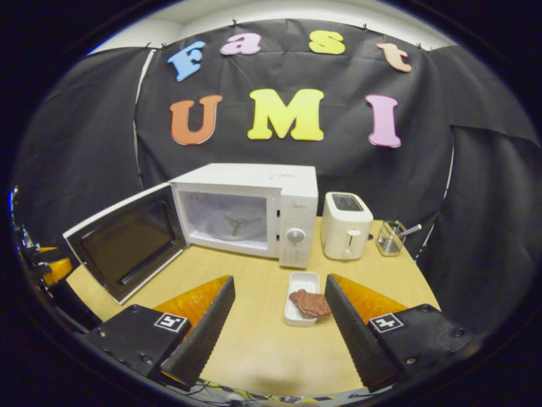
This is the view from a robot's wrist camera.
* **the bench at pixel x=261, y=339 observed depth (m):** 0.258
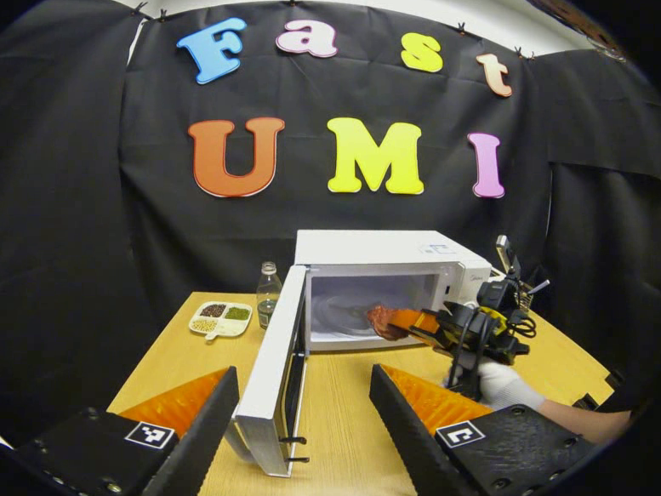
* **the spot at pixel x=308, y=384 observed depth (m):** 0.447
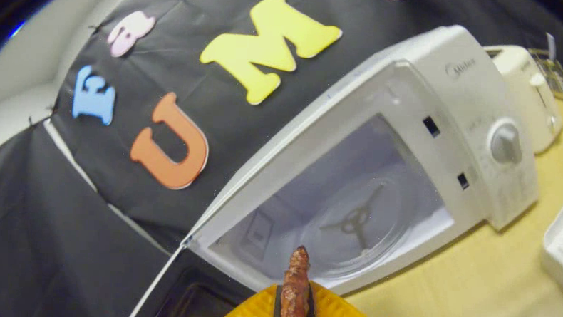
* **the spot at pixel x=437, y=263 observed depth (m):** 0.217
